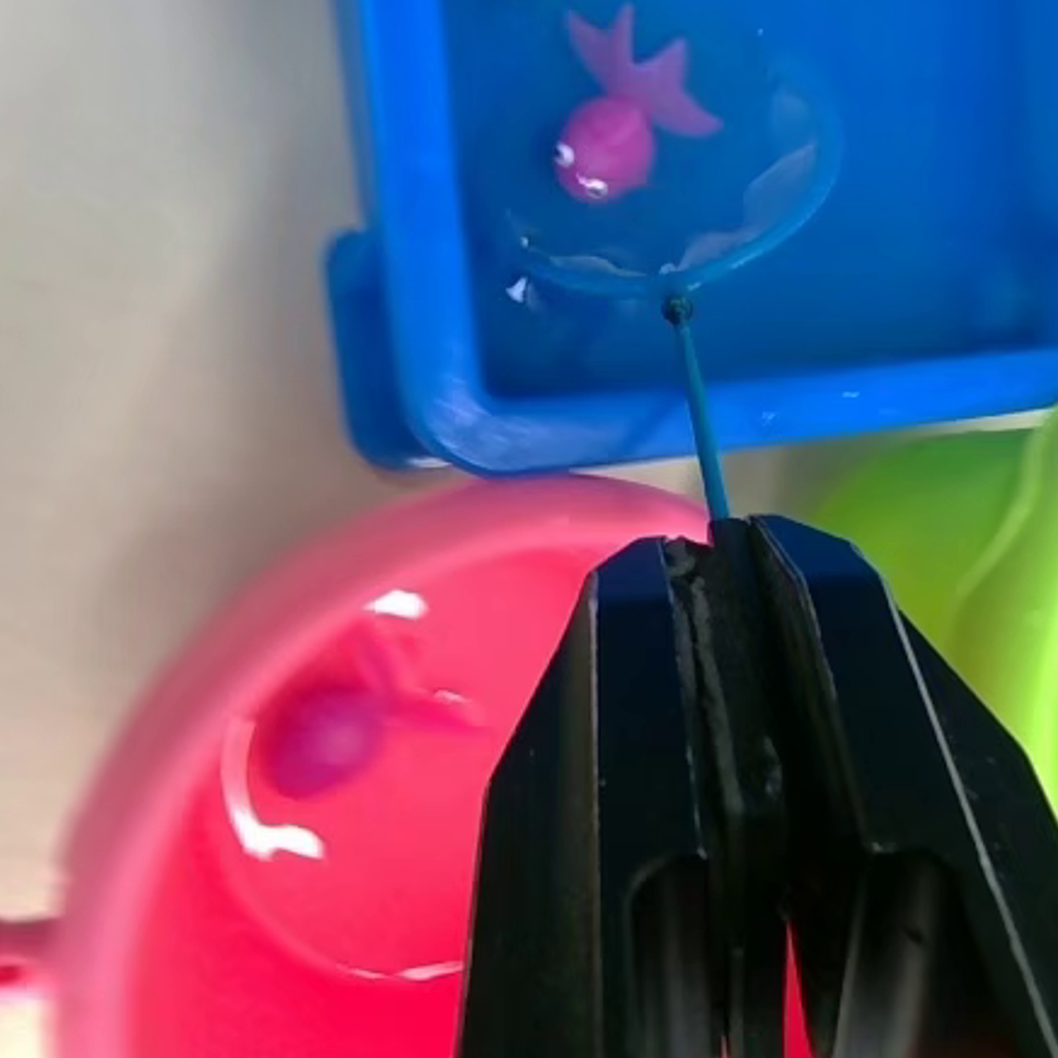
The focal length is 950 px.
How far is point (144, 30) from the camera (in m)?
0.18
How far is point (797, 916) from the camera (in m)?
0.07
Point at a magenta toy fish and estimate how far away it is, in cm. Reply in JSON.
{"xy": [616, 122], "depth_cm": 18.7}
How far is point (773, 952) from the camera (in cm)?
6.5
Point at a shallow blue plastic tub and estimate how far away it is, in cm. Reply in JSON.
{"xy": [838, 388], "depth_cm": 15.6}
